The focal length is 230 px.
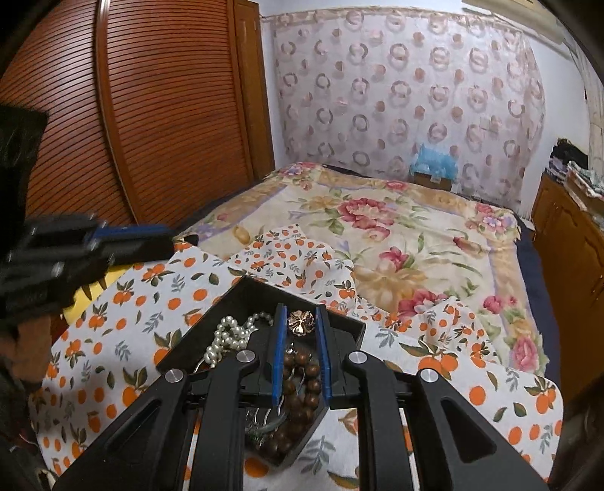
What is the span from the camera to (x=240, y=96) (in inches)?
38.88

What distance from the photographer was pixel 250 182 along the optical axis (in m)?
1.30

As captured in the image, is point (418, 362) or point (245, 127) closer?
point (418, 362)

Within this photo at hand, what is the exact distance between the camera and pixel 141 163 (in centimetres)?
68.8

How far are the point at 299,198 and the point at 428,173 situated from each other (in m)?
1.10

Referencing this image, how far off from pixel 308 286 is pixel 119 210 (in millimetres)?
773

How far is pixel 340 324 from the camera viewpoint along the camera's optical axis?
17.9cm

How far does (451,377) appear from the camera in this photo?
166 millimetres

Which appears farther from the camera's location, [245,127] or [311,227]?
[245,127]

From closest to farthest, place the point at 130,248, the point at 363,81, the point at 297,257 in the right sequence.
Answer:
the point at 130,248 < the point at 297,257 < the point at 363,81

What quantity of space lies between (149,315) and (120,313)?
64 mm

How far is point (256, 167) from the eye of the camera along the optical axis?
132.5 cm

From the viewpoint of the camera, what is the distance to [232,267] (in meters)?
0.32

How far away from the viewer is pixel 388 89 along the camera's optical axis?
135.9 cm

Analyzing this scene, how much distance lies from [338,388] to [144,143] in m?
0.98

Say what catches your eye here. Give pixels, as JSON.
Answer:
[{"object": "black tray", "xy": [342, 325]}]

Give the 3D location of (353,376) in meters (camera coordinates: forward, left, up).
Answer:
(0.072, -0.018, -0.042)

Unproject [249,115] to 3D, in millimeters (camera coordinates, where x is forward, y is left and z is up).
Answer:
(1094, 283, 764)
